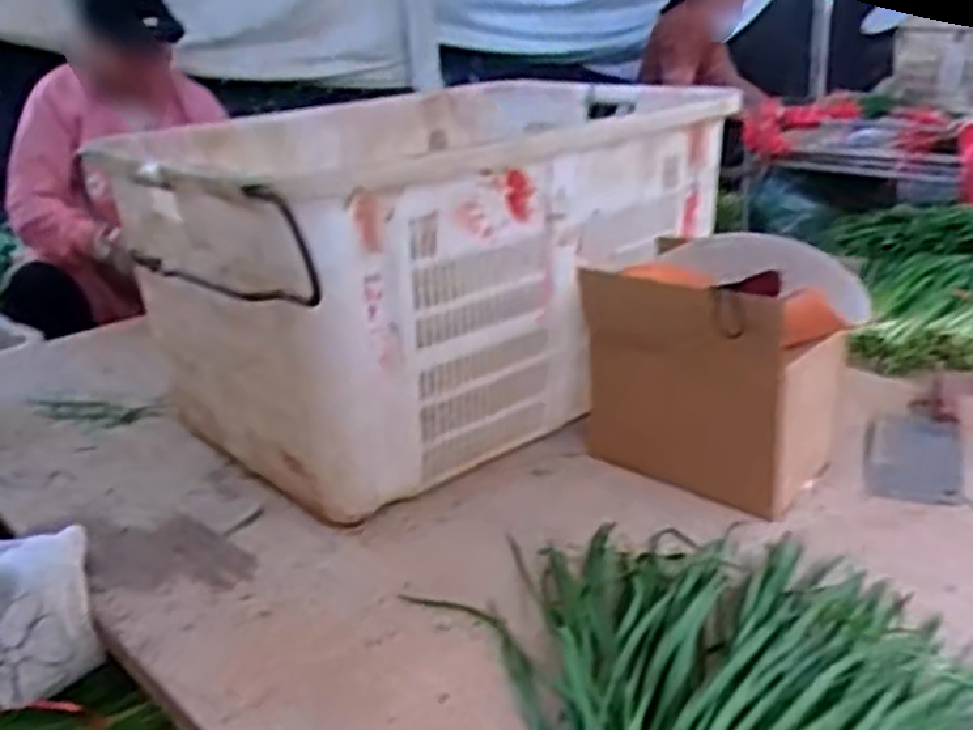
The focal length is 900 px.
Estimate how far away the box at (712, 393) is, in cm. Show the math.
Endpoints: (589, 364), (845, 364)
True size ~ 25.9 cm
Apparent size = 845 - 589 = 256 px
Distance from the camera = focal length * true size / apparent size = 900 * 25.9 / 256 = 91.1 cm
